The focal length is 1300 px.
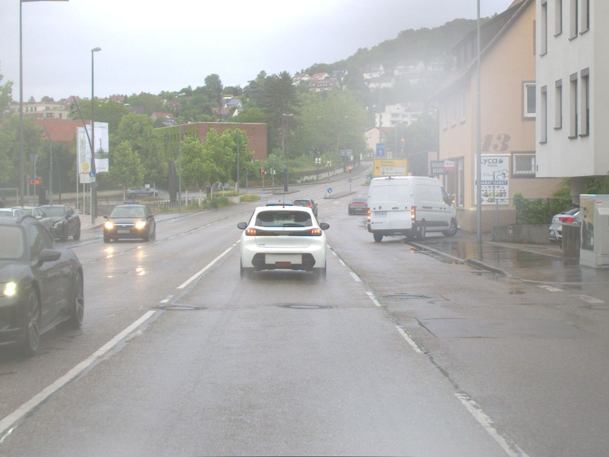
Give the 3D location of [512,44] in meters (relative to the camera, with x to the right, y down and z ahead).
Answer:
(9.12, -8.01, 57.18)

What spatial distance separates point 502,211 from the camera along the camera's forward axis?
5747 cm

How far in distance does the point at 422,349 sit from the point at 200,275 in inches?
487

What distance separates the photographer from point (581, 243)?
33.0m

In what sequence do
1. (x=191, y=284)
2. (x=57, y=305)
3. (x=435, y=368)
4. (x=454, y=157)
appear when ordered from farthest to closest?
(x=454, y=157), (x=191, y=284), (x=57, y=305), (x=435, y=368)

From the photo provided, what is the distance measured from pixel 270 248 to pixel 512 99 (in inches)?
1362

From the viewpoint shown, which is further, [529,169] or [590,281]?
[529,169]

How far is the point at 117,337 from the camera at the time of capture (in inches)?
584

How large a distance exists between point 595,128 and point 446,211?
16380mm

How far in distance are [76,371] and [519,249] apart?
47.0m

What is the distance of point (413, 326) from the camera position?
53.0 feet

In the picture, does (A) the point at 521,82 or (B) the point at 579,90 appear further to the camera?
(A) the point at 521,82

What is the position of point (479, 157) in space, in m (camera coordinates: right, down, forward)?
(7.79, -3.16, 58.28)

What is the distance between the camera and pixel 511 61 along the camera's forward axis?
57.1 m

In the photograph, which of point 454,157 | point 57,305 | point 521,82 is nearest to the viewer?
point 57,305

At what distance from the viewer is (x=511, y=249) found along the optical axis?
57348mm

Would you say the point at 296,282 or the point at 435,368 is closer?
the point at 435,368

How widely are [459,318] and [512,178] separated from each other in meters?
41.2

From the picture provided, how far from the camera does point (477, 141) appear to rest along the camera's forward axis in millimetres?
58774

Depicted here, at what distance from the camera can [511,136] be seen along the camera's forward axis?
2257 inches

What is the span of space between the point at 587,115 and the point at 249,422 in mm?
30033

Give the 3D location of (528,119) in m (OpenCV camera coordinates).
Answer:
(9.84, -4.75, 57.25)

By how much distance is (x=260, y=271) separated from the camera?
24.5 meters
